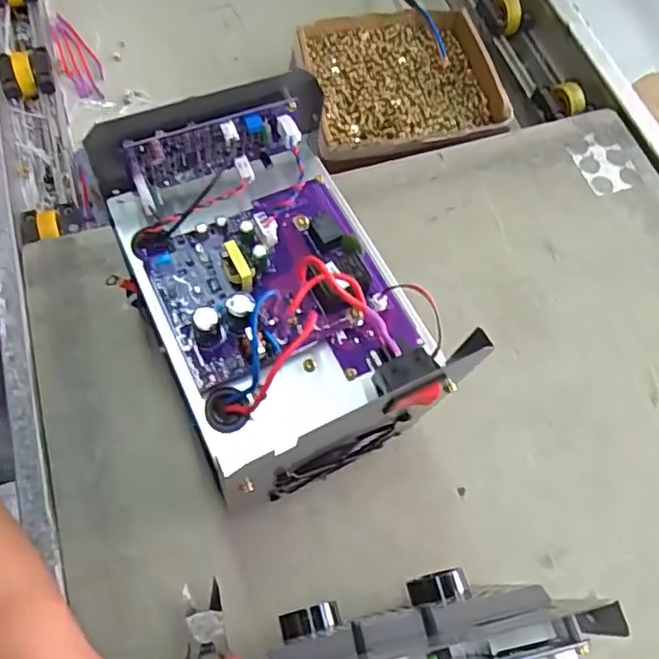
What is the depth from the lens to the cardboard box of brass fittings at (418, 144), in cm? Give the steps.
Edges: (317, 144), (509, 98)
Actual span parallel to the image plane ≈ 22.0 cm
Apparent span = √((509 - 317)² + (144 - 98)²) = 197 px
Focal length ≈ 610 px
Depth = focal length · actual span / apparent span = 610 · 22.0 / 197 = 68.1 cm
